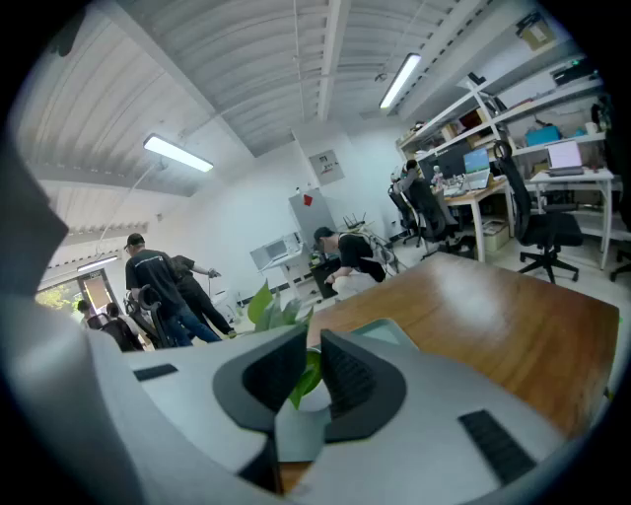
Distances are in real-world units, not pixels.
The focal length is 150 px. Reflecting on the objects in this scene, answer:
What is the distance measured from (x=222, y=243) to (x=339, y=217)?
246.4 cm

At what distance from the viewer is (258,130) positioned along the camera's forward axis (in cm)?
217.7

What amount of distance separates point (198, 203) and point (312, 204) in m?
2.61

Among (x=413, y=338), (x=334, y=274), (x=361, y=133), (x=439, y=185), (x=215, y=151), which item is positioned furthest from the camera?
(x=361, y=133)

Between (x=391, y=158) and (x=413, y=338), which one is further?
(x=391, y=158)

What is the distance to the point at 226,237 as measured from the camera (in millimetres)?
2850

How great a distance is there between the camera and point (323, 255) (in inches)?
81.00

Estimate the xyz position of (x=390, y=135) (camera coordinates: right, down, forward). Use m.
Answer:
(1.687, -2.616, 2.633)

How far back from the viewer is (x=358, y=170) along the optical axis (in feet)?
8.54

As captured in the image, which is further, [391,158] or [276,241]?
[391,158]

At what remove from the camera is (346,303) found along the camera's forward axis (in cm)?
48.0

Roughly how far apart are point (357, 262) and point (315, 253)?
32.08 inches

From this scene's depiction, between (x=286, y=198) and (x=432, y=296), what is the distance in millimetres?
2822

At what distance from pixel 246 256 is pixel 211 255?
0.87 m

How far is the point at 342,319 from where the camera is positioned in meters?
0.41

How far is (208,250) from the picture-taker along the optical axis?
2.88m

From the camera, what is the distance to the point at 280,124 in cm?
225.7

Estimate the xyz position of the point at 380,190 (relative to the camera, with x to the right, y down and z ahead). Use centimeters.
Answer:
(129.8, -123.8, 274.6)

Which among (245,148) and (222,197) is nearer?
(245,148)

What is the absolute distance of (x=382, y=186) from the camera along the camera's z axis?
2.74 meters

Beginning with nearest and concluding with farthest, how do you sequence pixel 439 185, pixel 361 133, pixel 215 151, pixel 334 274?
pixel 334 274 → pixel 439 185 → pixel 215 151 → pixel 361 133

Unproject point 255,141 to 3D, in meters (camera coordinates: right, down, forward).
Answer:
(-1.182, -2.197, 2.448)

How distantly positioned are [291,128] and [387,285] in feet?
10.85
